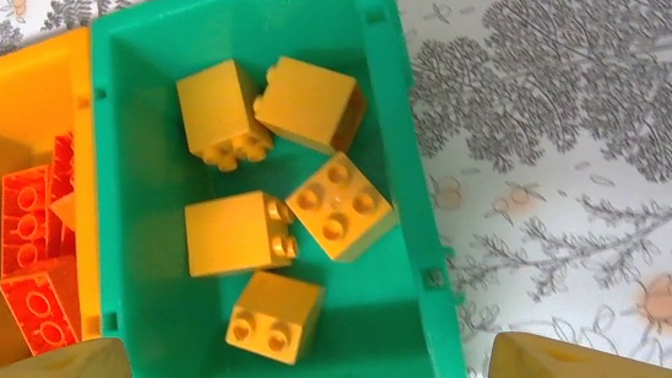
Choose right or left: where is the green bin @ (383, 372) relative to the red-orange lego @ (39, 292) in the photo?
A: left B: right
B
Picture-wise, is the red-orange lego @ (39, 292) up or down from the green bin @ (383, 372)?
A: down B: up
B
